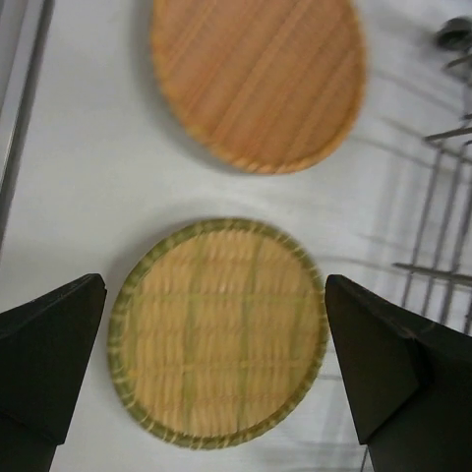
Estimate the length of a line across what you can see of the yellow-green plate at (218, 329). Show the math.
True span ≈ 17.5 cm
Edge pixels: (217, 218), (217, 447)
Span in the image = 447 − 218 = 229 px
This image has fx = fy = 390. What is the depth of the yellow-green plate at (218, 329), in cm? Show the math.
Distance from the camera = focal length × true span ÷ span in the image = 390 × 17.5 ÷ 229 = 29.8 cm
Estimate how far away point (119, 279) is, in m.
0.276
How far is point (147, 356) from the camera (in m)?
0.274
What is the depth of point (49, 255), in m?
0.258
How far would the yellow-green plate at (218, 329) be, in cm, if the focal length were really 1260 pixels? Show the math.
Distance from the camera = focal length × true span ÷ span in the image = 1260 × 17.5 ÷ 229 = 96.3 cm
